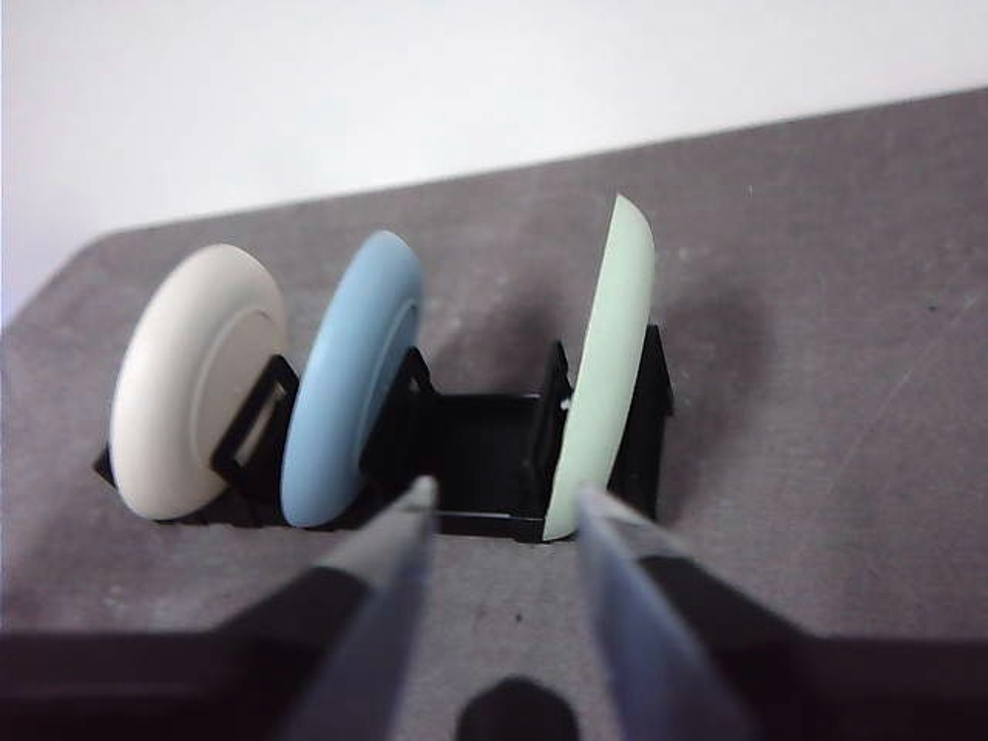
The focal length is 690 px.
Say whether the light blue plate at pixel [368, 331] is less than 12 centimeters from the pincer tips. True or false? False.
